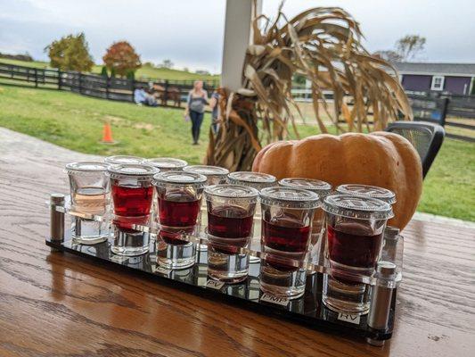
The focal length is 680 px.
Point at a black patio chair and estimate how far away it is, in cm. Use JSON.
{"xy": [421, 138], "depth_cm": 455.9}
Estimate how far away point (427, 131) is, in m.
4.47
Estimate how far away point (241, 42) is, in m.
5.87
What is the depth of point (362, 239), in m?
2.71
